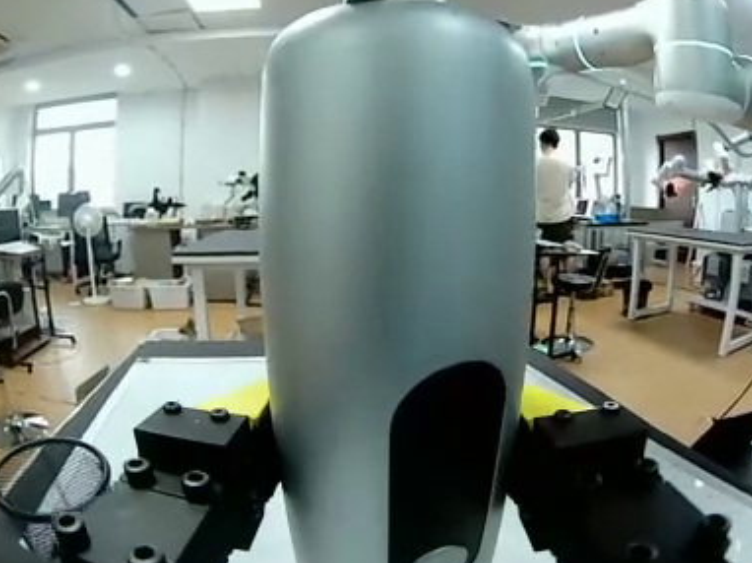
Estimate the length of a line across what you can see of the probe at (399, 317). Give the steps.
Physical span ≈ 5.2 cm
Edges: (266, 317), (528, 317)
Apparent span = 528 - 266 = 262 px
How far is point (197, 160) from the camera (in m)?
4.790
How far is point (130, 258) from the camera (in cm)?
409.6
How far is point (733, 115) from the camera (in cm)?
42.1
